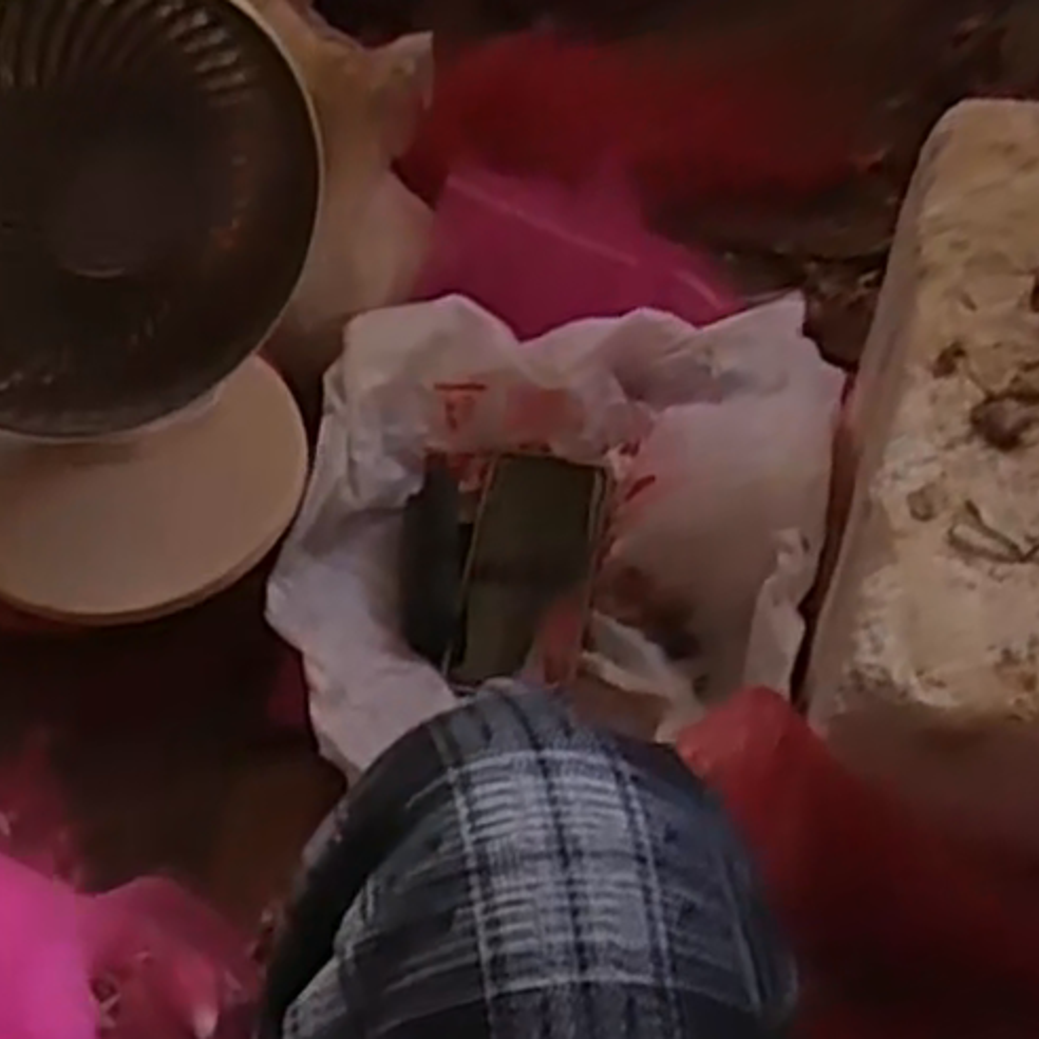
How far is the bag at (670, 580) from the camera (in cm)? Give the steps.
Edges: (287, 539), (824, 535)
Real span ≈ 32.8 cm
Span in the image = √((824 - 287)² + (539 - 535)²) = 537 px
Focal length ≈ 1460 px
Distance = focal length · real span / span in the image = 1460 · 32.8 / 537 = 89.2 cm
